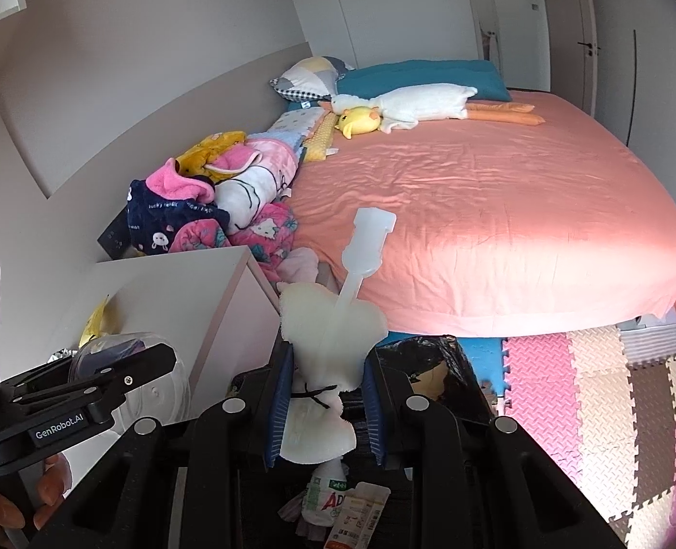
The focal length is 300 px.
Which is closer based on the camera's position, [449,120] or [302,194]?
[302,194]

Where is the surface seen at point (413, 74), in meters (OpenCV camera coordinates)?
(0.444, -1.142, 1.379)

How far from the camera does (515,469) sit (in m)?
0.048

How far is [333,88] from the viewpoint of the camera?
1530 millimetres

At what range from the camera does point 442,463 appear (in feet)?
0.176

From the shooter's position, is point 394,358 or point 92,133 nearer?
point 394,358

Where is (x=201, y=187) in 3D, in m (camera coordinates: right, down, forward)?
(-0.311, -0.201, 0.610)

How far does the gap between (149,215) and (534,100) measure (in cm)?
204.5

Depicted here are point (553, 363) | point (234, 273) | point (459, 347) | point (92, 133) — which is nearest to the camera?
point (459, 347)

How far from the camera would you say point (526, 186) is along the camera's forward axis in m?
0.810

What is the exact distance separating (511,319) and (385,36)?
254.3 cm

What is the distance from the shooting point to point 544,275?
701 millimetres

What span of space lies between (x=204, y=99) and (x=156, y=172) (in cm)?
59.4

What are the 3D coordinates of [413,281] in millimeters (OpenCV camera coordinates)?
(212, 18, 820)

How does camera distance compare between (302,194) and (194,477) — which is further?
(302,194)

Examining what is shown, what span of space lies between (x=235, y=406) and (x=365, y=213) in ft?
0.315

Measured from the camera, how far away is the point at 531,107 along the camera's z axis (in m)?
1.042

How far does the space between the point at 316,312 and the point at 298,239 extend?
29.16 inches

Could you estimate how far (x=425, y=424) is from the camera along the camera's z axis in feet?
0.219

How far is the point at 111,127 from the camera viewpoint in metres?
0.572

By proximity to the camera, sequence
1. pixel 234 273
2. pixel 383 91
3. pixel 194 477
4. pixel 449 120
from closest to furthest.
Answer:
pixel 194 477
pixel 234 273
pixel 449 120
pixel 383 91

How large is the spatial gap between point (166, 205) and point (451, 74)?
1607mm

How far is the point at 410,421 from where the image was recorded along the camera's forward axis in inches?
2.81
